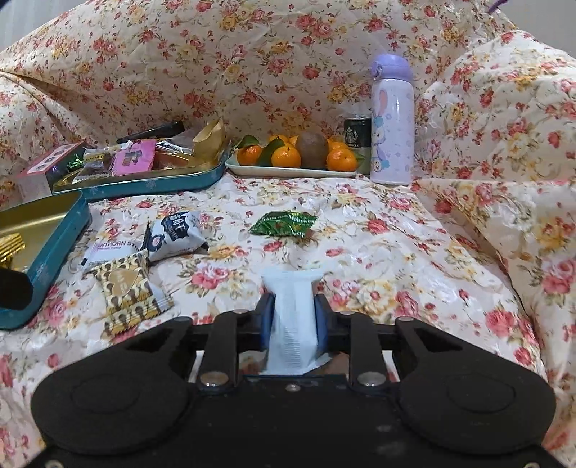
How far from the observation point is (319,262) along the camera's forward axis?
21.5cm

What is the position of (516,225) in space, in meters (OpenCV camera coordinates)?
(0.171, -0.009, 0.155)

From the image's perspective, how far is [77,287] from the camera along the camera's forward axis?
0.174 m

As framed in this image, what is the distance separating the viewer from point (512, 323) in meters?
0.142

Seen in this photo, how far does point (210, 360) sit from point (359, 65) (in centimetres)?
45.1

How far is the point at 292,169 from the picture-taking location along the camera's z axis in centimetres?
35.5

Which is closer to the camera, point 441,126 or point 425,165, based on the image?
point 441,126

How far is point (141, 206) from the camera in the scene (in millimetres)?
301

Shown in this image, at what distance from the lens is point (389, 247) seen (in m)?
0.225

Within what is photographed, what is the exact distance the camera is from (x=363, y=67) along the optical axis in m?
0.366

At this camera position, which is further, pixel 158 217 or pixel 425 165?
pixel 425 165

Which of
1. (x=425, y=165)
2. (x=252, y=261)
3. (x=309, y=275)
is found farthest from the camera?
(x=425, y=165)

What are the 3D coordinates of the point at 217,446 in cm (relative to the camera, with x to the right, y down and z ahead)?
(-1.4, 3.8, 3.6)

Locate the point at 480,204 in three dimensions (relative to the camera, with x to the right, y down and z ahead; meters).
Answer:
(0.165, -0.029, 0.196)

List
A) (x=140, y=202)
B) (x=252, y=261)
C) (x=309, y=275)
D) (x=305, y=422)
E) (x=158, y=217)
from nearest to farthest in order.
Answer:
(x=305, y=422)
(x=309, y=275)
(x=252, y=261)
(x=158, y=217)
(x=140, y=202)

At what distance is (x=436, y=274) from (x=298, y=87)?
1.206ft

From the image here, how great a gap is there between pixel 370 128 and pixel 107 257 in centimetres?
39.4

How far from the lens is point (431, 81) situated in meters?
0.347

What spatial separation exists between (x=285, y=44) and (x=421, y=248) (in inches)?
14.39

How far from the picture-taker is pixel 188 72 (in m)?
0.378

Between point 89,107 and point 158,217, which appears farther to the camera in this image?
point 89,107

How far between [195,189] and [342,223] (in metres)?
0.200

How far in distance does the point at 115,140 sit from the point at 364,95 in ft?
1.668
